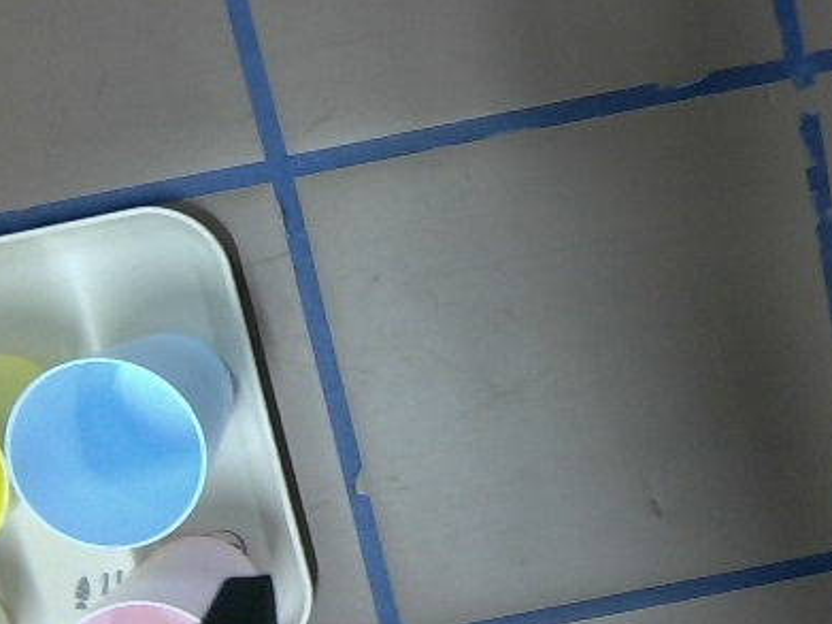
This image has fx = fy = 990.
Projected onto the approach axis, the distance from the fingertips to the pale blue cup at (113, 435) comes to 10.9 inches.
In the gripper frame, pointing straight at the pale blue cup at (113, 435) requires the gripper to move down.
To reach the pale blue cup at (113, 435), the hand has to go left.
